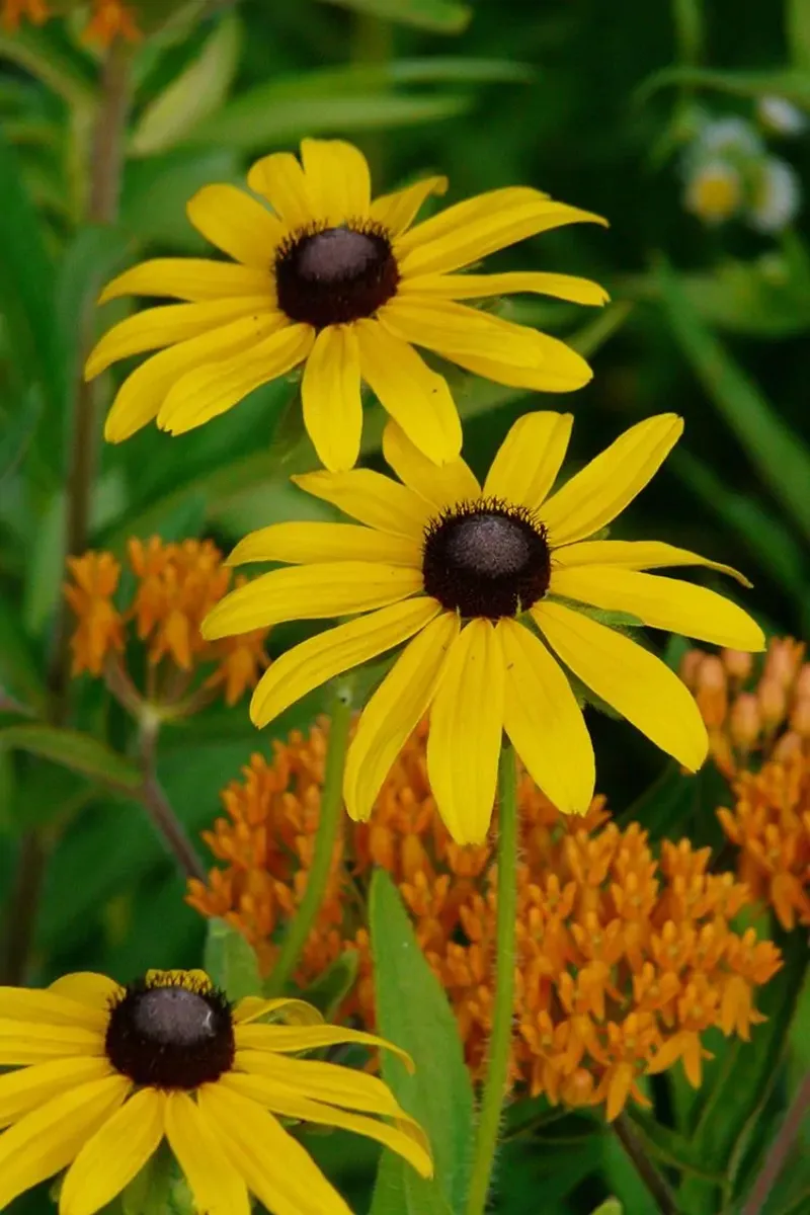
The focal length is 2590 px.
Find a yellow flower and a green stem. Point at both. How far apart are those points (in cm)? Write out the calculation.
Yellow flower: at (483, 613), depth ≈ 32.2 cm
Green stem: at (320, 844), depth ≈ 34.1 cm
Difference across the image ≈ 3.7 cm
Depth difference = 34.1 - 32.2 = 1.9 cm
Total distance = √(difference across the image² + depth difference²) = √(3.7² + 1.9²) = 4.2 cm
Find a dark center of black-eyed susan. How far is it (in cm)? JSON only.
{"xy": [486, 559], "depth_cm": 31.8}
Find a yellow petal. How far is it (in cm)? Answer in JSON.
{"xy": [467, 731], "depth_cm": 30.7}
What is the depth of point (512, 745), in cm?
31.0
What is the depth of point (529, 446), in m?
0.348
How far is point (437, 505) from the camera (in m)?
0.342
